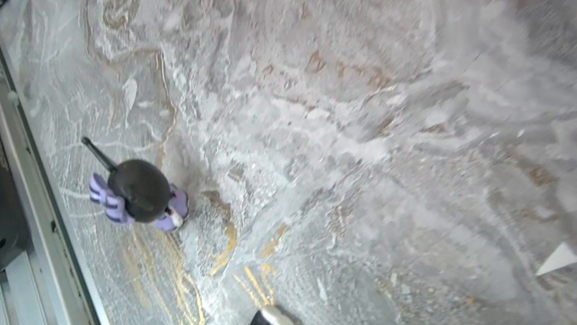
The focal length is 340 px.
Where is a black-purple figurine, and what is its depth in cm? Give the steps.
Location: (136, 194)
Endpoints: (116, 222), (141, 160)
Apparent size = sqrt((141 - 116)^2 + (222 - 160)^2) = 67 px
Real size: about 3.5 cm
Depth = focal length * real size / apparent size = 340 * 3.5 / 67 = 17.8 cm
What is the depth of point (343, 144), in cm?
21.1
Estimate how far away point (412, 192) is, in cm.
19.0
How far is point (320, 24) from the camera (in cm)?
24.4
